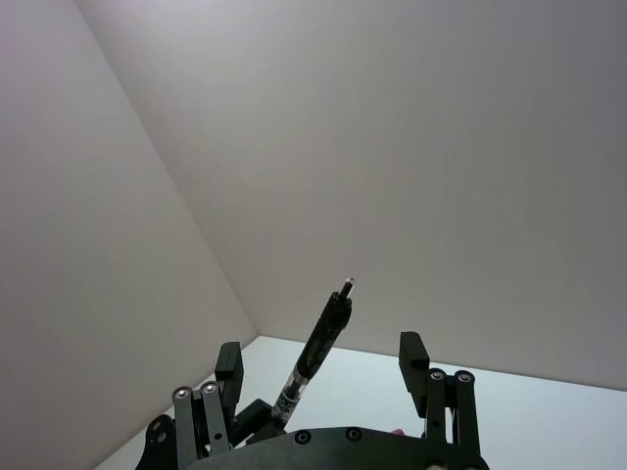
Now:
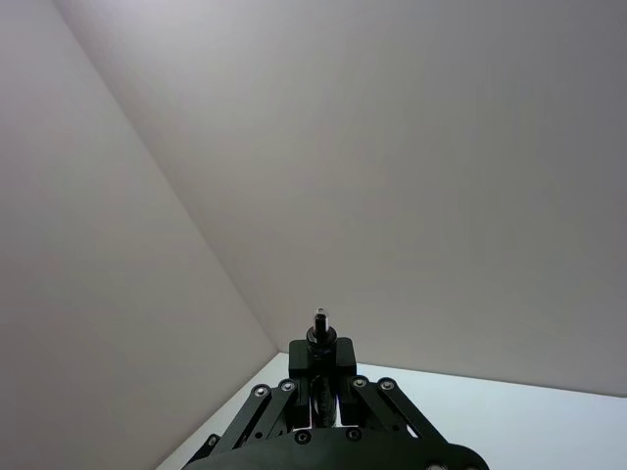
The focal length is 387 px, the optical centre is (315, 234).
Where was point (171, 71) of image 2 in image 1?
[170, 46]
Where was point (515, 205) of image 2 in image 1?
[478, 198]
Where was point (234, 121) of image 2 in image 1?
[228, 100]
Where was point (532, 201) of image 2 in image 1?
[492, 196]
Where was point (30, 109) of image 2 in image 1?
[23, 66]
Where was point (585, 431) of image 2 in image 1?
[518, 401]
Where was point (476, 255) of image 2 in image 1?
[441, 241]
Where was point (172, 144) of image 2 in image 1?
[164, 116]
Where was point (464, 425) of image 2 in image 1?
hidden
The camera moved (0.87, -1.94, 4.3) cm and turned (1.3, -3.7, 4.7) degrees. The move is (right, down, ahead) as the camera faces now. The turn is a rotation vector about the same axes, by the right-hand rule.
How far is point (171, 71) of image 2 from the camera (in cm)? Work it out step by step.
Match in image 1: (170, 46)
Lens distortion: small
Corrected for the turn = (170, 46) rotated by (-1.3, 3.7, -4.7) degrees = (185, 72)
Shift in x = 185 - 171 = 14 px
Pixels from centre = 185 - 315 = -130 px
Depth = (focal length * move right - pixels from centre * move ahead) / shift = (387 * 0.87 - (-130) * 4.3) / 14 = (336.69 - (-559)) / 14 = 895.69 / 14 = 64.0 cm
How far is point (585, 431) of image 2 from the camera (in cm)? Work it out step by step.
Match in image 1: (518, 401)
Lens distortion: small
Corrected for the turn = (518, 401) rotated by (-1.3, 3.7, -4.7) degrees = (568, 399)
Shift in y = 399 - 431 = -32 px
Pixels from centre = 399 - 234 = 165 px
Depth = (focal length * move down - pixels from centre * move ahead) / shift = (387 * (-1.94) - 165 * 4.3) / (-32) = (-750.78 - 709.5) / (-32) = -1460.28 / (-32) = 45.6 cm
